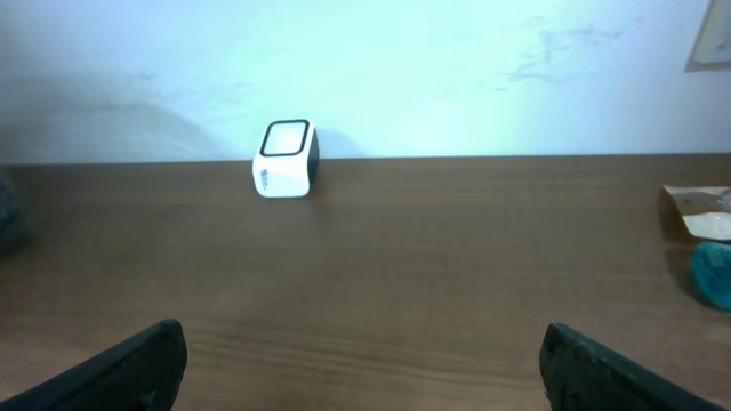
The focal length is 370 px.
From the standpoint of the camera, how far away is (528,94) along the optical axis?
0.581 meters

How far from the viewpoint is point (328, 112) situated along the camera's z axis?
2.161 ft

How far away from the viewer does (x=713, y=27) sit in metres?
0.485

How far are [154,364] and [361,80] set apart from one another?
588 mm

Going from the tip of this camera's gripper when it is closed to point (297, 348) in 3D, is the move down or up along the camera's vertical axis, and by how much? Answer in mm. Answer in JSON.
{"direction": "down", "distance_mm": 107}

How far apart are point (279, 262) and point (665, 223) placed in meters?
0.484

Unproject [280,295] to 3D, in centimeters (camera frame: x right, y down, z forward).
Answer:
(-9.4, 10.5, 42.6)

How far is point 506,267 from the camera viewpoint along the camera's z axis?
422 millimetres

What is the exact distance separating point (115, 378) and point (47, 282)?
1.865ft

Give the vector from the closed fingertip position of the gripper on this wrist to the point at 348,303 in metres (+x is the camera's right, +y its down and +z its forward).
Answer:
(-0.014, 0.073, 0.310)

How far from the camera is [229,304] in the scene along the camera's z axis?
16.65 inches

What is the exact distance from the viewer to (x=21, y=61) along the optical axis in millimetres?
712

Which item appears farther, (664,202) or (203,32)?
(203,32)

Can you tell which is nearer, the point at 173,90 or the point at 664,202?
the point at 664,202

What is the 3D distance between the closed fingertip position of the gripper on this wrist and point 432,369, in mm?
268

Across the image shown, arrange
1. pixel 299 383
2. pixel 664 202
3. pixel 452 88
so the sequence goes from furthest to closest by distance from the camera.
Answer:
pixel 452 88 → pixel 664 202 → pixel 299 383

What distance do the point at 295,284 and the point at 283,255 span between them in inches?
2.34

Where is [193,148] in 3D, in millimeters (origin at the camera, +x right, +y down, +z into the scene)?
(-346, -113, 757)

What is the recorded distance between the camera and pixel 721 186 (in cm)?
50.2

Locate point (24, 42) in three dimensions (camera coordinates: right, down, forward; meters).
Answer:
(-0.631, -0.302, 0.688)

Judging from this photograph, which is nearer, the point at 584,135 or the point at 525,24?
the point at 525,24

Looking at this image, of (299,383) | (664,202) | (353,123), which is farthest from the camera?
(353,123)

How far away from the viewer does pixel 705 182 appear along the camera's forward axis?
51.3 centimetres

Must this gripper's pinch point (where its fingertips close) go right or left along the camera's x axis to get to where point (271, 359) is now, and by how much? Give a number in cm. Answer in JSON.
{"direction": "left", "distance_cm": 8.8}

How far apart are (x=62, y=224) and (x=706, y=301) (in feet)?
2.868

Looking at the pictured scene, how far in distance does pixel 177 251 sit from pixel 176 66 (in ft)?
1.159

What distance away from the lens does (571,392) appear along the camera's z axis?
3.21 inches
